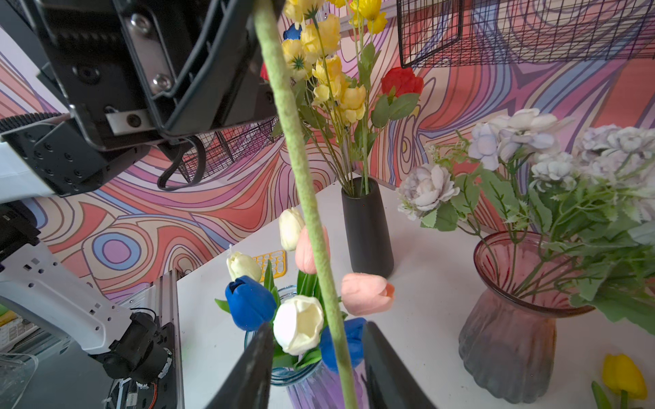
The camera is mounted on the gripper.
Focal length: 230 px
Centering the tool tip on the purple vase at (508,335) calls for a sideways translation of 22.8 centimetres right.
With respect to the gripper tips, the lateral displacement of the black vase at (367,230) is 9.6 centimetres right.
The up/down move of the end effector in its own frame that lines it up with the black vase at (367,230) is 15.7 centimetres down.
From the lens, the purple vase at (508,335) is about 27.3 centimetres away.
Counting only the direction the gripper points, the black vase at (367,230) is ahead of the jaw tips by 31.8 centimetres.
